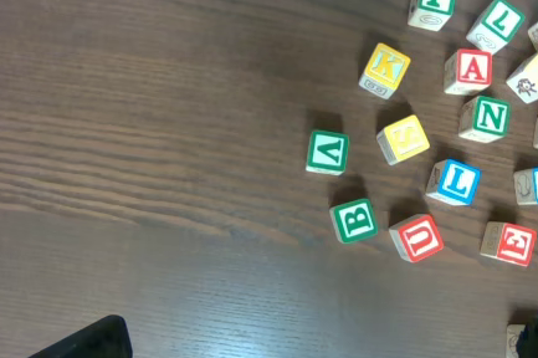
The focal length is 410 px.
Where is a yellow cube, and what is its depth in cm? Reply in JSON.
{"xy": [401, 138], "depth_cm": 32.8}
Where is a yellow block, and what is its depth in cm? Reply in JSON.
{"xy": [388, 64], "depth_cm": 32.9}
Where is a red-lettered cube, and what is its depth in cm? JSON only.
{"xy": [415, 235], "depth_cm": 32.4}
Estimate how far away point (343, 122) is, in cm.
35.4
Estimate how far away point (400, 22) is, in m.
0.363
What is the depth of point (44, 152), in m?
0.333
